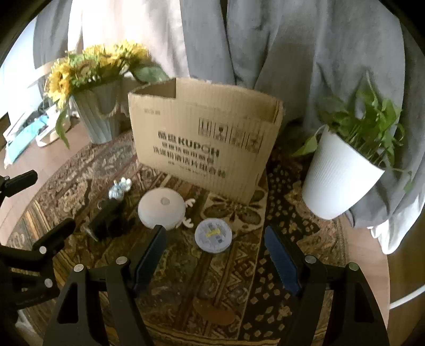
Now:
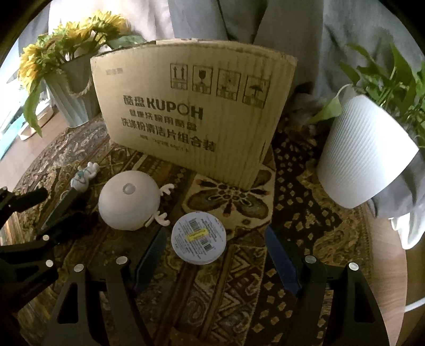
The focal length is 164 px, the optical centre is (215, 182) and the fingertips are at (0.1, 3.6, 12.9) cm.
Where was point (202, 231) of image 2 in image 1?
[216, 230]
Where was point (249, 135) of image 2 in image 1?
[248, 169]
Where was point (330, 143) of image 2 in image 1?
[311, 169]
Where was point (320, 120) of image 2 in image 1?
[301, 154]
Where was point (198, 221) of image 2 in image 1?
[213, 224]
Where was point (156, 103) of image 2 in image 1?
[185, 142]
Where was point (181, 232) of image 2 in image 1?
[202, 231]
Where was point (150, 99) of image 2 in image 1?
[181, 138]
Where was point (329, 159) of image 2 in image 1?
[310, 181]
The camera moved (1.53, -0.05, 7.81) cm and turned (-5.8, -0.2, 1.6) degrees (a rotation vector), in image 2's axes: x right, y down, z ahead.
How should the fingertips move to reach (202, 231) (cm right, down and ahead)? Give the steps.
Match in image 1: (216, 230)
Lens distortion: too large to triangulate
Estimated depth ≈ 14.2 cm
Right of the camera = (x - centre x) × depth / focal length = (202 - 215) × 14.2 / 164 = -1.1 cm
Down from the camera = (y - centre y) × depth / focal length = (231 - 182) × 14.2 / 164 = 4.2 cm
Offset = (right, down, depth) - fingertips = (-1.1, 4.2, 14.2) - (0.1, 3.6, 12.9) = (-1.2, 0.6, 1.3) cm
Is that point where the fingertips would close? maybe
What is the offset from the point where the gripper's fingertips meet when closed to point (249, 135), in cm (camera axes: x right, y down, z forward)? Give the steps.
Match in image 1: (248, 169)
Lens distortion: too large to triangulate
Estimated depth ≈ 13.4 cm
Right of the camera ≈ 2.9 cm
Down from the camera ≈ -4.1 cm
Offset = (right, down, depth) - fingertips = (2.9, -4.1, 13.4) - (0.1, 3.6, 12.9) = (2.8, -7.7, 0.5) cm
Is that point where the fingertips would close? no
